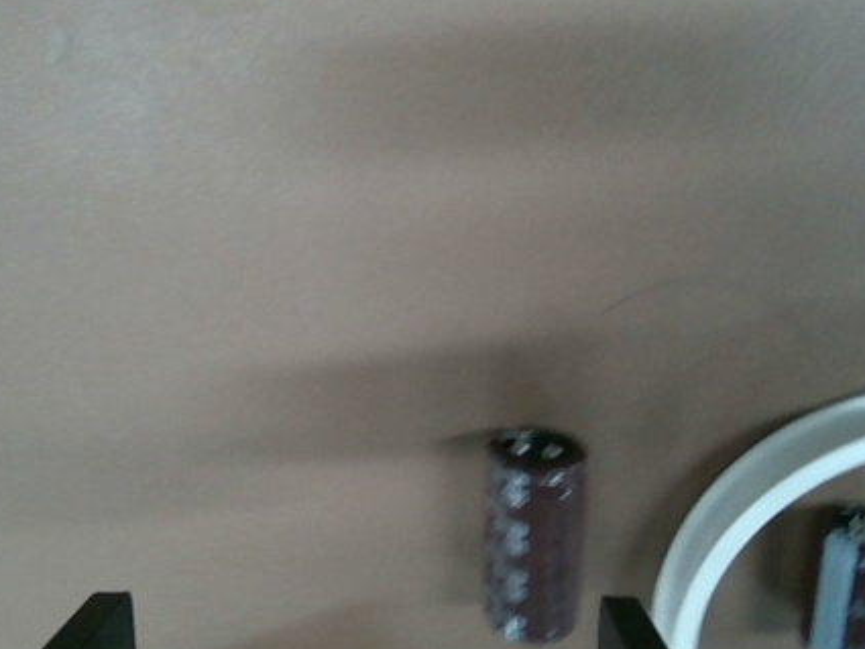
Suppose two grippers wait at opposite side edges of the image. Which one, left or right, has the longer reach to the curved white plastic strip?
left
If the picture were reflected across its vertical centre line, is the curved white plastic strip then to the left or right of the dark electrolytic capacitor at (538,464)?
left
